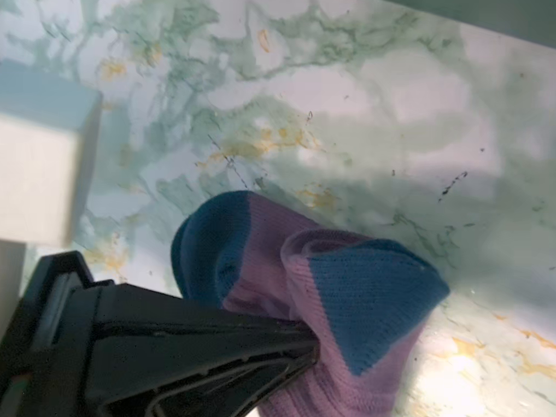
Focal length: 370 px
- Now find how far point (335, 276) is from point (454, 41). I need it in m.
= 0.099
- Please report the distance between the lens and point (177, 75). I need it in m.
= 0.235
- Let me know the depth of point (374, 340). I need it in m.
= 0.119
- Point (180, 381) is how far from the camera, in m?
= 0.123
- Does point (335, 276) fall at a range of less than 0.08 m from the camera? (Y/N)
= N
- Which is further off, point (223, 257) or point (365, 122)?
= point (223, 257)
